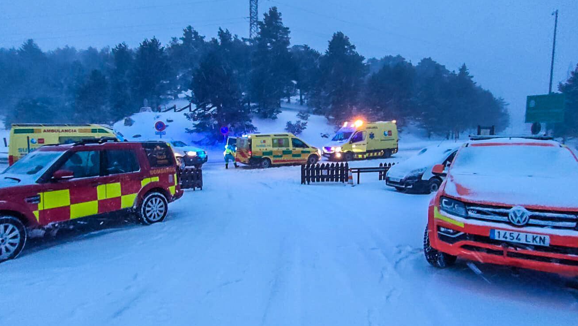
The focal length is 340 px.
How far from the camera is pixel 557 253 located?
3479 mm

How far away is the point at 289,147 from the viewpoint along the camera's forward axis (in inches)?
734

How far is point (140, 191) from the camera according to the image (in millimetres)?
6450

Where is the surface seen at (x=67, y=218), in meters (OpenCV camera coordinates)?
(-3.53, 0.89, 5.28)

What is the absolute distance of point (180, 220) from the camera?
7.11m

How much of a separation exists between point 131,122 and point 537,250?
3986cm

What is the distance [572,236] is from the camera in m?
3.42

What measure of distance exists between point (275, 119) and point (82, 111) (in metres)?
22.4

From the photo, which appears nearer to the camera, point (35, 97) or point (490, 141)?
point (490, 141)

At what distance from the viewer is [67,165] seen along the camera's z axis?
544 cm

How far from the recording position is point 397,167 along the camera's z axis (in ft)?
36.0

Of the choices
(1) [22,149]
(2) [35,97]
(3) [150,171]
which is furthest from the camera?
(2) [35,97]

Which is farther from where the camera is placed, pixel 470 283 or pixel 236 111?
pixel 236 111

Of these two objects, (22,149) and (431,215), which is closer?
(431,215)

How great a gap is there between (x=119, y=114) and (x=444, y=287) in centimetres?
4329

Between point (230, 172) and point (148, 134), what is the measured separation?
21.5 metres

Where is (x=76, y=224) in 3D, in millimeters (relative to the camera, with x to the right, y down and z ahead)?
(-3495, 1011, 5466)

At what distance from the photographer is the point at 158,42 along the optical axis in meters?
44.9

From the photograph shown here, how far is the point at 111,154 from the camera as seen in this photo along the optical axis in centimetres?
606

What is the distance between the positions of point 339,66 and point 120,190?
39722mm

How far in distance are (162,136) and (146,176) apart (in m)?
28.1

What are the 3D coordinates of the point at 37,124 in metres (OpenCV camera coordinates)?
(-9.08, -1.38, 11.89)

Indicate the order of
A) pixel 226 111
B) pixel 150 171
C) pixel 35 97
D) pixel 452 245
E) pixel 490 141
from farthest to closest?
1. pixel 35 97
2. pixel 226 111
3. pixel 150 171
4. pixel 490 141
5. pixel 452 245
